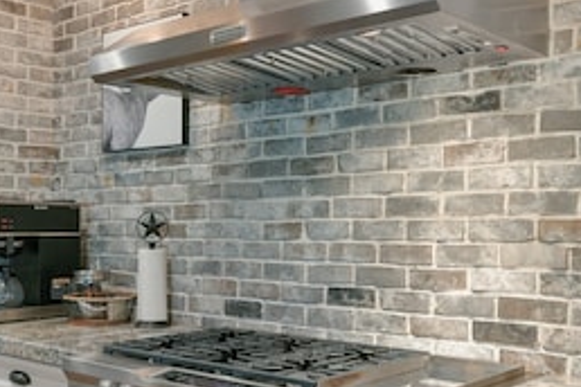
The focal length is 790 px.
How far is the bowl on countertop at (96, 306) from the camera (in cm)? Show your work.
Opposite edges: (66, 307), (135, 304)
Physical size ≈ 27.0 cm
Size in the image = sqrt((135 - 66)^2 + (307 - 304)^2) = 69 px
Depth = focal length * physical size / size in the image = 790 * 27.0 / 69 = 309.1 cm
